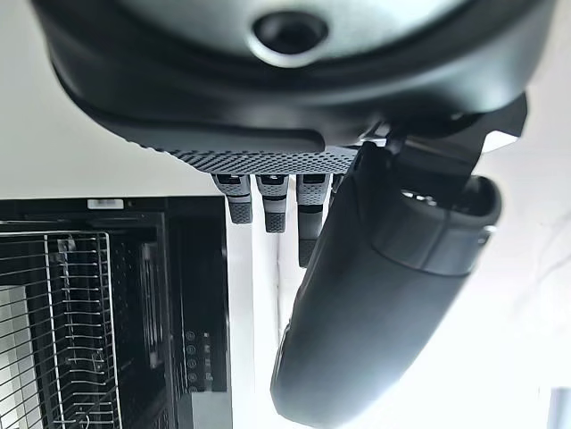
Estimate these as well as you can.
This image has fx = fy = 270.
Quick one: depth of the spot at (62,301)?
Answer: 48.7 centimetres.
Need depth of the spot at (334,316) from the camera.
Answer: 8.1 centimetres.
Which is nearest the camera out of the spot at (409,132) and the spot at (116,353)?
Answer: The spot at (409,132).
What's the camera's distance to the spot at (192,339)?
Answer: 48.9 centimetres.
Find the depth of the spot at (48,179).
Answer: 46.1 centimetres.
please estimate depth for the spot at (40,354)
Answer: 48.9 centimetres.
